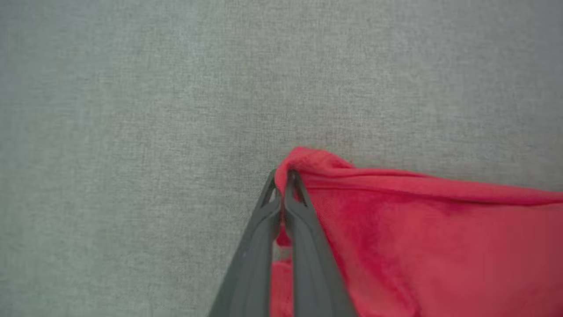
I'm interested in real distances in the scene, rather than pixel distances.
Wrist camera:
<question>Let me check the distance from pixel (86,53) to pixel (284,124).</question>
<answer>134mm.</answer>
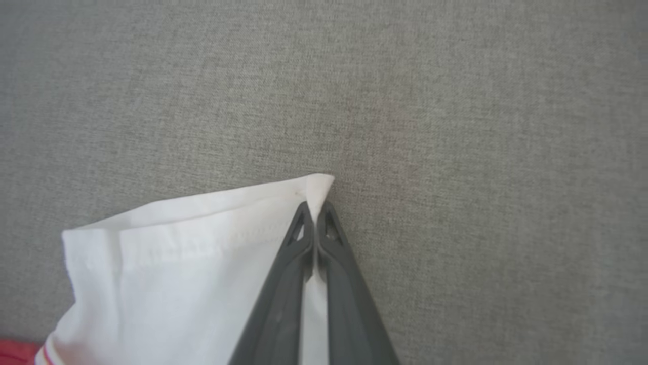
<question>Let me check the distance from pixel (371,49) to pixel (478,150).</question>
<answer>63mm.</answer>
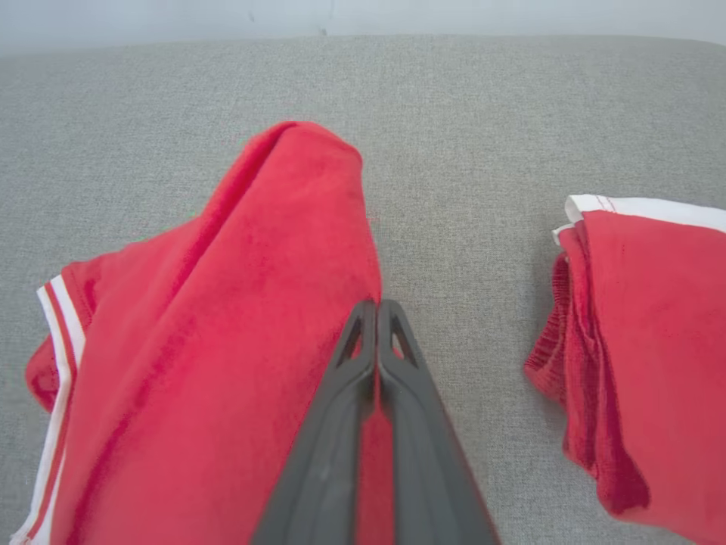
<question>Let me check the distance from pixel (407,257) to pixel (448,243).</question>
<answer>27mm.</answer>
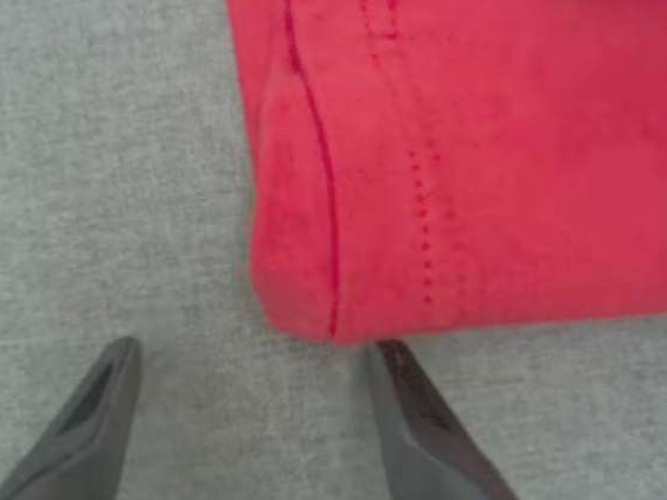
<question>Let me check the distance from pixel (643,289) to pixel (2,337).</question>
<answer>108mm.</answer>
